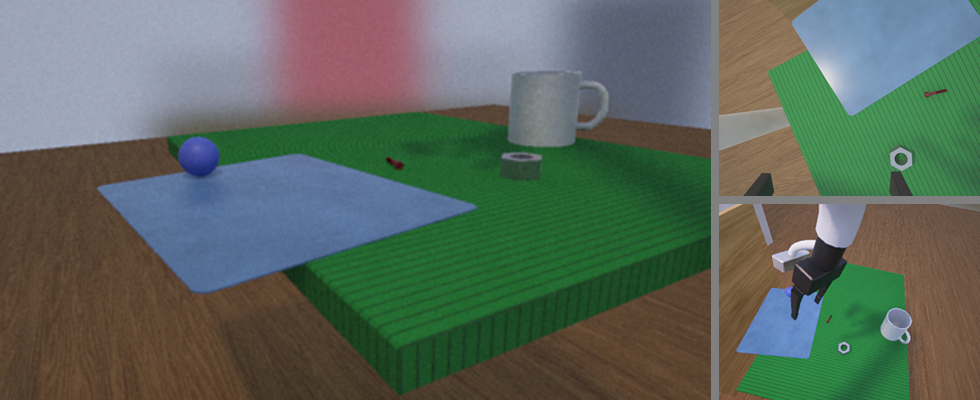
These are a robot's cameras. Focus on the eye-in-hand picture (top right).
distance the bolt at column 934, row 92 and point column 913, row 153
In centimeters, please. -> Approximately 12.4 cm.
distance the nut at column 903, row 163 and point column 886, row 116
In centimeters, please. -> Approximately 9.4 cm.
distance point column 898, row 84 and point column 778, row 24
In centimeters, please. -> Approximately 99.7 cm.
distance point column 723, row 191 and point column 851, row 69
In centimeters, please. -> Approximately 136.7 cm.
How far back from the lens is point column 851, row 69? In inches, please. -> The camera is 13.2 in from point column 851, row 69.
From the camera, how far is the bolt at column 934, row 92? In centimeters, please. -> I'd estimate 30.6 cm.
